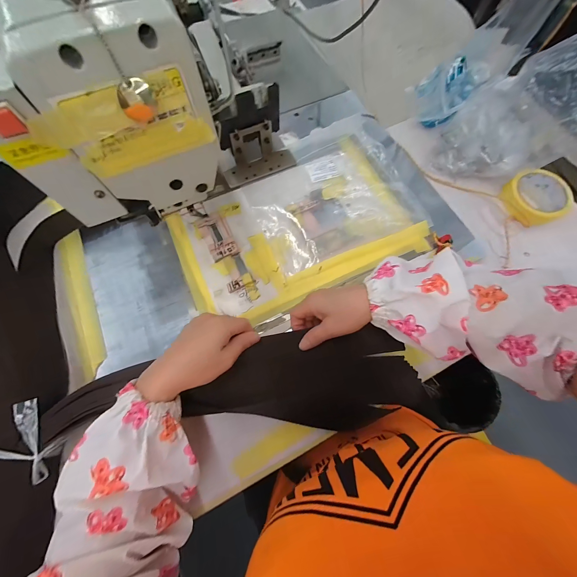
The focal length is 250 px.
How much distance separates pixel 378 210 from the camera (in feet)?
1.354

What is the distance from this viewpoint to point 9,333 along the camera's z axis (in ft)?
1.001

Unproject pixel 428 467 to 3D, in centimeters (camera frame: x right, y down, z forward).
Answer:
(10.5, 13.4, 19.1)

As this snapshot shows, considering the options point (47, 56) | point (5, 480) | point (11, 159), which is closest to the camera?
point (47, 56)

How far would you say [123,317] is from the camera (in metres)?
0.356

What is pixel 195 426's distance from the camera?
31.0cm

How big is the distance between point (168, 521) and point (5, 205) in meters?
0.483

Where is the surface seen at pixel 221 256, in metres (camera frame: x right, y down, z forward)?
(-0.099, -0.048, 0.377)

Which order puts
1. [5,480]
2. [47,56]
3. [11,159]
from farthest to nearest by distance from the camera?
[5,480] > [11,159] > [47,56]

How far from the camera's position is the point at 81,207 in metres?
0.243

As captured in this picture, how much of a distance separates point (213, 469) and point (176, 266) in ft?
0.891

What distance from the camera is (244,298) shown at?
1.196 feet

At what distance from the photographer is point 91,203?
0.795 feet

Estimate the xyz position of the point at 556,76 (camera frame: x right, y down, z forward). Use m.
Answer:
(0.319, -0.252, 0.303)

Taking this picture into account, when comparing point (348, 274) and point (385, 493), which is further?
point (348, 274)

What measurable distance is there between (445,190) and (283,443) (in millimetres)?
481

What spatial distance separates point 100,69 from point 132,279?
270 millimetres

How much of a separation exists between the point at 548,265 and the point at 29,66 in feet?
2.071

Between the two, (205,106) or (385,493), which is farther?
(205,106)

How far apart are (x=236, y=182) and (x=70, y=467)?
1.319ft

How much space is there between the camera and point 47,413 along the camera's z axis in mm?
275

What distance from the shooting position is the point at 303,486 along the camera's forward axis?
0.731 ft

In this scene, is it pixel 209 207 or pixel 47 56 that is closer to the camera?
pixel 47 56
